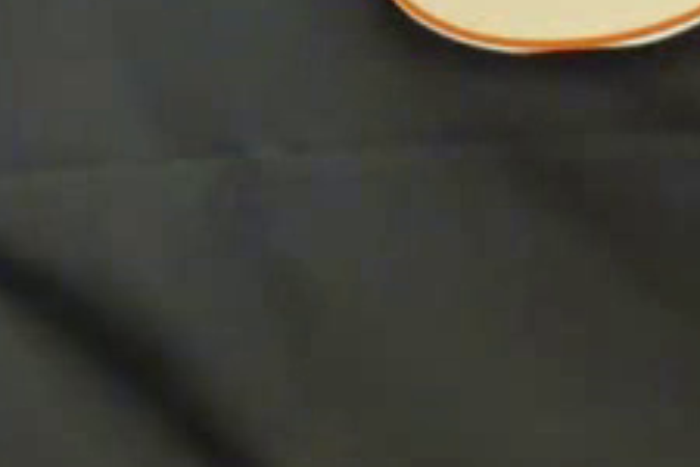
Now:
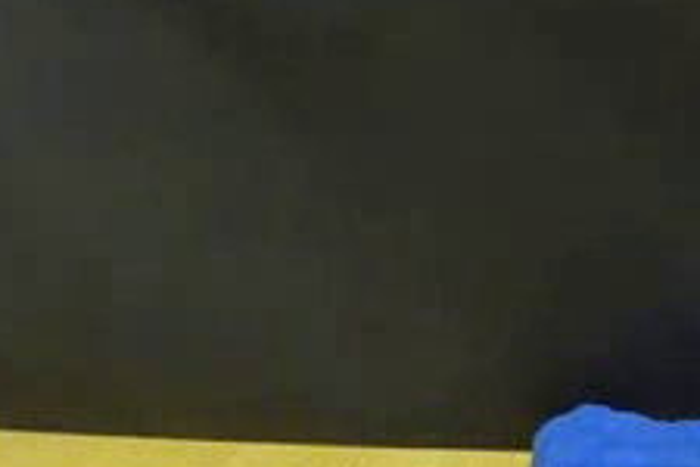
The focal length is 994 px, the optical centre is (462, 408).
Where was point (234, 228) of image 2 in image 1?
[605, 389]
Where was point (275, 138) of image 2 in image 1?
[643, 308]
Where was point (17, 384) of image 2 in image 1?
out of view
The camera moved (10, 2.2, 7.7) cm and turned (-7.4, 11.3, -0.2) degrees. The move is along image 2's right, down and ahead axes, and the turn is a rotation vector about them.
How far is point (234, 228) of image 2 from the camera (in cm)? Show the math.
Match in image 1: (605, 389)
Lens distortion: too large to triangulate
Depth ≈ 57.0 cm
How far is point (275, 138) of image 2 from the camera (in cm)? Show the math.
Match in image 1: (643, 308)
Lens distortion: too large to triangulate
Depth ≈ 54.7 cm
